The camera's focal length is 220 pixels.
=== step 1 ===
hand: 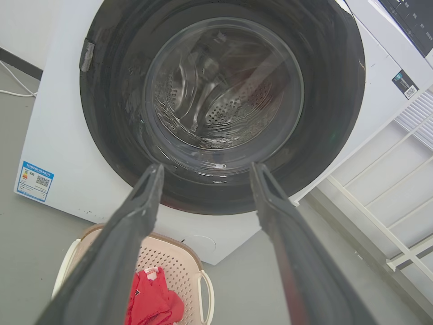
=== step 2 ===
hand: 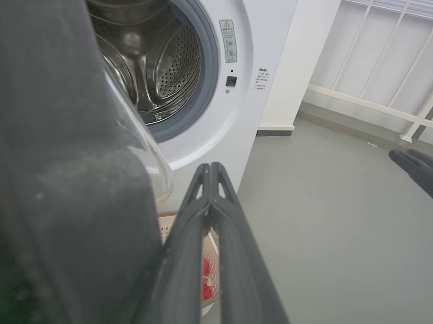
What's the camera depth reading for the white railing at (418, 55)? 1.441 m.
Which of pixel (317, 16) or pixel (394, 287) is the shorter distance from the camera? Pixel (394, 287).
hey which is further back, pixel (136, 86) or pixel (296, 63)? Pixel (296, 63).
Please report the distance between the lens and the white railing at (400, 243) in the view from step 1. 1.712 m.
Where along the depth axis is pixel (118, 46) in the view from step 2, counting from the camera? 0.713 m.
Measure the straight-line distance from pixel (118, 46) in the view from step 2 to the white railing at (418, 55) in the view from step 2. 1.882 m.
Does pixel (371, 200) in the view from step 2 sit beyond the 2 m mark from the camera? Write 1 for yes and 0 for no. 0
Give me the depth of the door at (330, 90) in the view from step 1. 0.391 m.
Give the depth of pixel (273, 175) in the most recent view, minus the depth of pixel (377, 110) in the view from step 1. 0.619 m.
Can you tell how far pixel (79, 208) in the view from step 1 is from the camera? 0.564 m.
